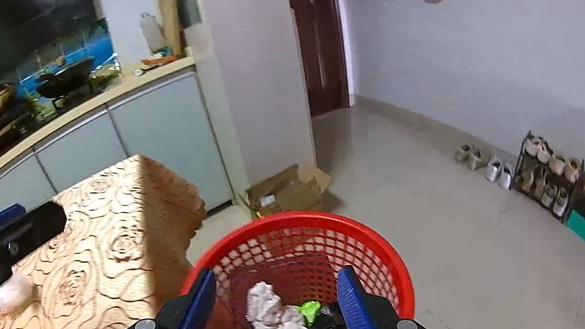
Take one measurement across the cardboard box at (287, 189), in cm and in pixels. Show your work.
Real size ~ 32.3 cm
Endpoints: (247, 195), (329, 184)
Size in pixels = sqrt((329 - 247)**2 + (195 - 184)**2) = 83 px
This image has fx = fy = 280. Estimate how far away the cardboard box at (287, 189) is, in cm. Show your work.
Distance = focal length * real size / size in pixels = 280 * 32.3 / 83 = 109.0 cm
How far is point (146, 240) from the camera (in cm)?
30.7
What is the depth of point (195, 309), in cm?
8.7
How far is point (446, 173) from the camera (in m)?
1.336
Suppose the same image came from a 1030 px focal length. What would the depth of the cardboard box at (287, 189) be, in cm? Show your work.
Distance = focal length * real size / size in pixels = 1030 * 32.3 / 83 = 400.8 cm
